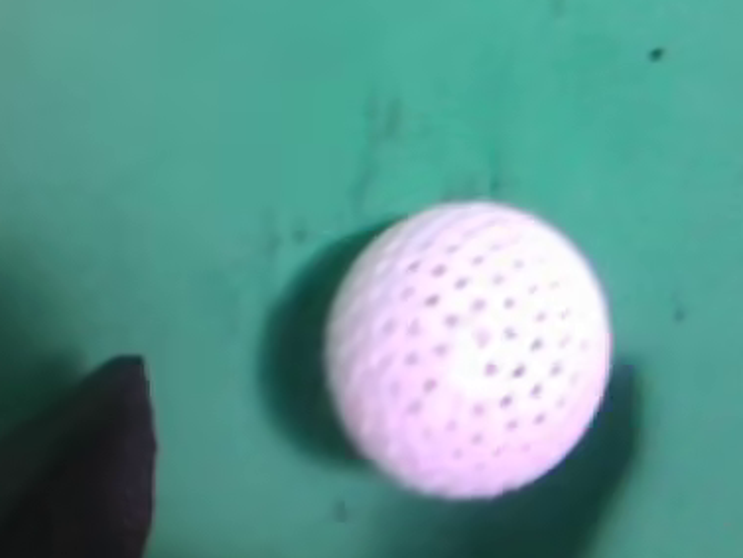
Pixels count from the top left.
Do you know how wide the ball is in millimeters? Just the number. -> 42
